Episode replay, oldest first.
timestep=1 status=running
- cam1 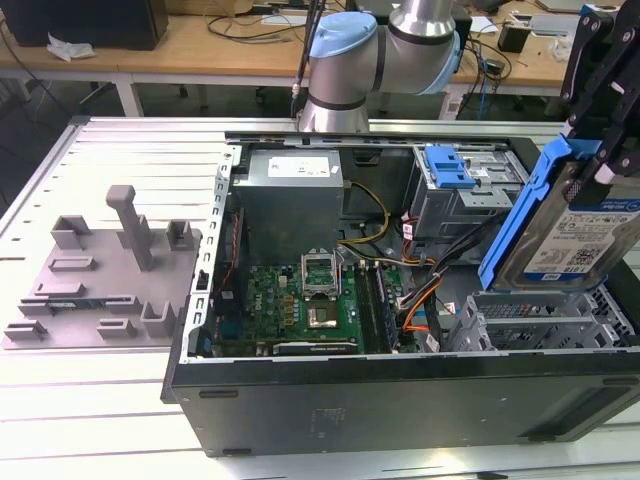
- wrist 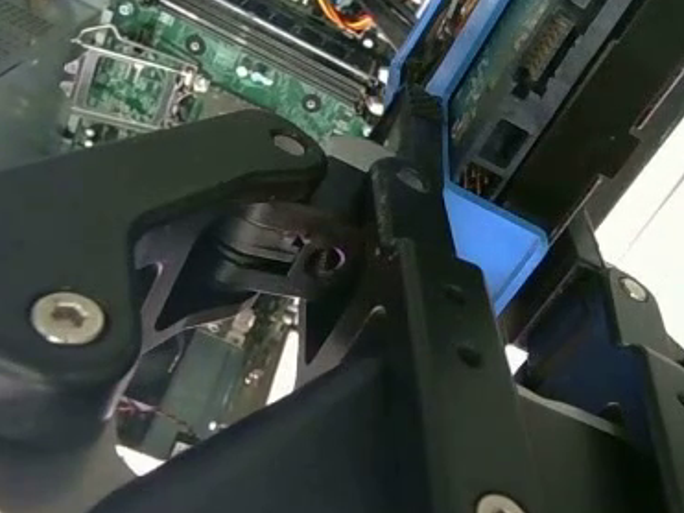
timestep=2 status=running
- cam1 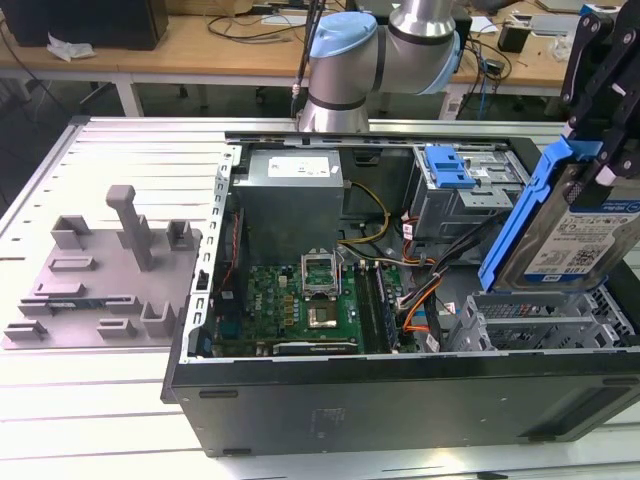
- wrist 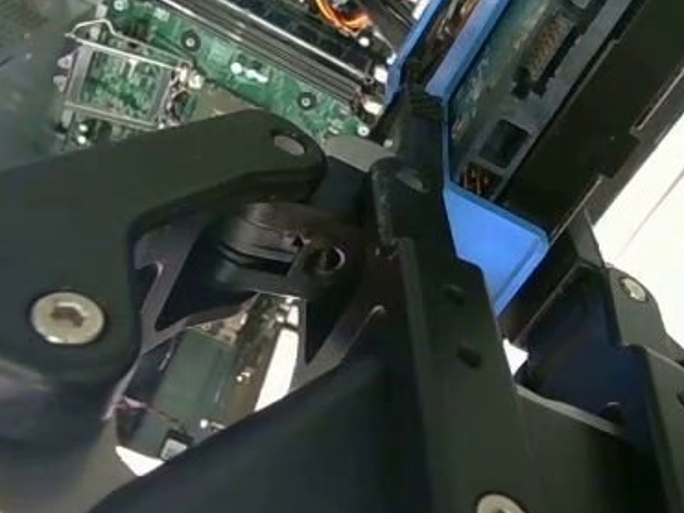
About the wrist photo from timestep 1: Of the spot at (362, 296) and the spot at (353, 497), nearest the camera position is the spot at (353, 497).
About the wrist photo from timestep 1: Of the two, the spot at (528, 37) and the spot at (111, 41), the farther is the spot at (111, 41).
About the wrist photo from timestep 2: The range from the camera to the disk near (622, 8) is 11 centimeters.
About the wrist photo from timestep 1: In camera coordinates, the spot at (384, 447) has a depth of 8 centimeters.
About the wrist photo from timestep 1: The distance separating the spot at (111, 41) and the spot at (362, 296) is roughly 38 centimeters.
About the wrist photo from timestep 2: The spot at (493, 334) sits 8 centimeters from the camera.
